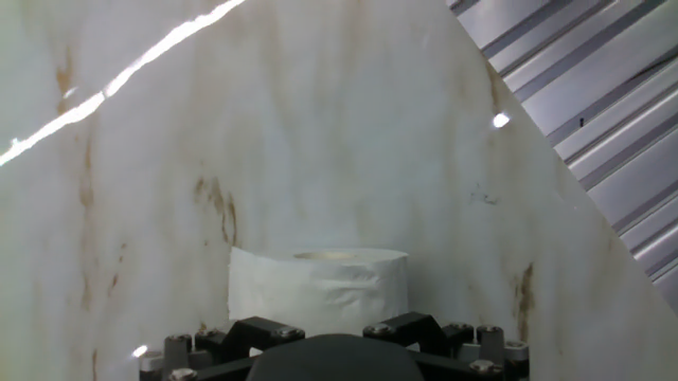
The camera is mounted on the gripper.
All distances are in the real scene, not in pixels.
* **point-to-point distance the point at column 635, row 148–the point at column 144, row 71:** 36.7 cm
* **the point at column 134, row 128 camera range:** 36.3 cm
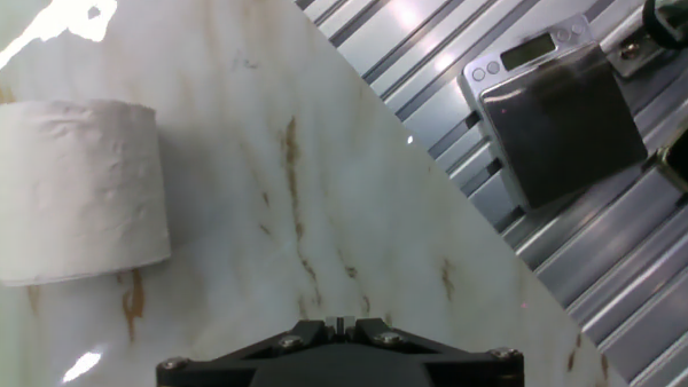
* **point-to-point distance the point at column 364, row 73–the point at column 653, row 251:** 27.1 cm
* **the point at column 18, row 377 camera range:** 41.3 cm
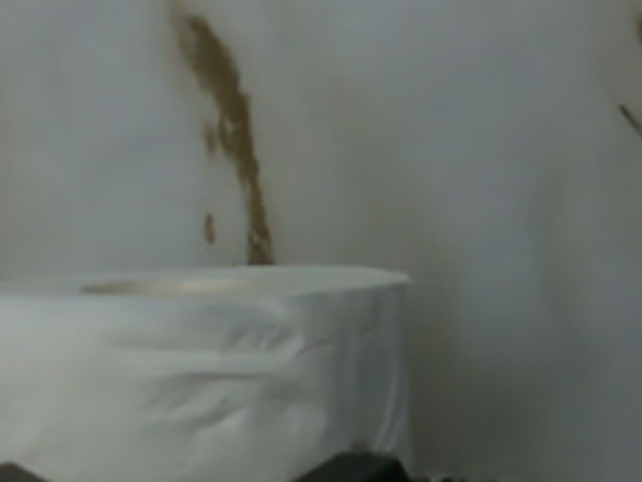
* **point-to-point distance the point at column 49, row 201–the point at column 600, row 463:** 16.7 cm
* **the point at column 600, row 463 camera range:** 37.0 cm
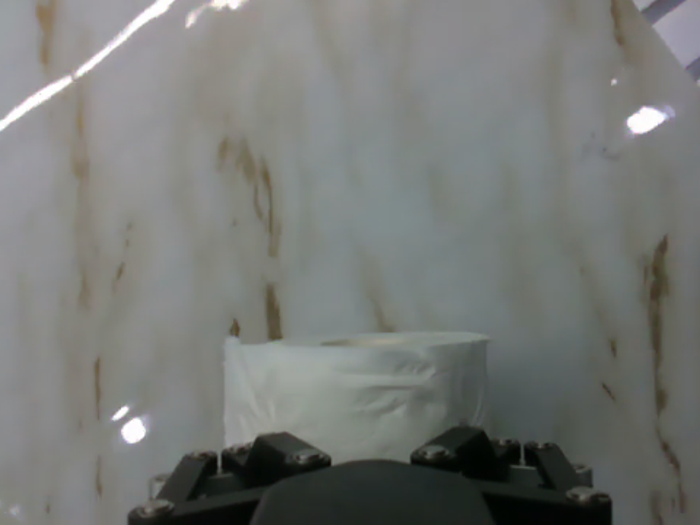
* **point-to-point distance the point at column 190, row 251–the point at column 681, row 311:** 27.4 cm
* **the point at column 681, row 311 camera range:** 34.6 cm
